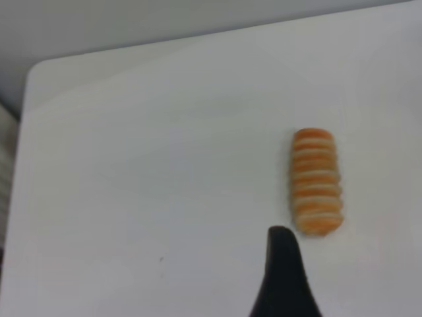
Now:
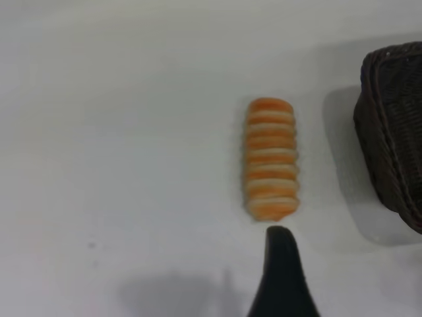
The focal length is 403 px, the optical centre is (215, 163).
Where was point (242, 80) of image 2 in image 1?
[286, 116]
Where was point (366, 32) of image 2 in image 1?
[399, 69]
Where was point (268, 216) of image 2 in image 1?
[314, 230]
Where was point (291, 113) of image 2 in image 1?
[331, 140]
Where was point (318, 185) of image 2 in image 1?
[361, 205]
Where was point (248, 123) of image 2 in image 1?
[293, 151]
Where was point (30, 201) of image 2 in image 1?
[108, 221]
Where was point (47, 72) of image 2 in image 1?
[123, 117]
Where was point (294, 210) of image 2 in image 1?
[339, 224]
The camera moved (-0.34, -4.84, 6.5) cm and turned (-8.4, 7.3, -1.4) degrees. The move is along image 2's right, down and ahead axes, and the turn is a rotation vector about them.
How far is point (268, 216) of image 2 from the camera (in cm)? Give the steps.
In image 1: (314, 230)
Lens distortion: small
With the camera's turn undone = (314, 230) rotated by (8.4, -7.3, 1.4) degrees = (259, 171)
Parallax in y = 171 - 216 = -45 px
Pixels from centre = 171 - 163 = 8 px
Depth = (focal length * move down - pixels from centre * move ahead) / parallax = (403 * (-4.84) - 8 * 6.5) / (-45) = (-1950.52 - 52) / (-45) = -2002.52 / (-45) = 44.5 cm
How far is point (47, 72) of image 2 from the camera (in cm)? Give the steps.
In image 1: (123, 117)
Lens distortion: small
With the camera's turn undone = (123, 117) rotated by (8.4, -7.3, 1.4) degrees = (65, 49)
Parallax in y = 49 - 72 = -23 px
Pixels from centre = 49 - 163 = -114 px
Depth = (focal length * move down - pixels from centre * move ahead) / parallax = (403 * (-4.84) - (-114) * 6.5) / (-23) = (-1950.52 - (-741)) / (-23) = -1209.52 / (-23) = 52.6 cm
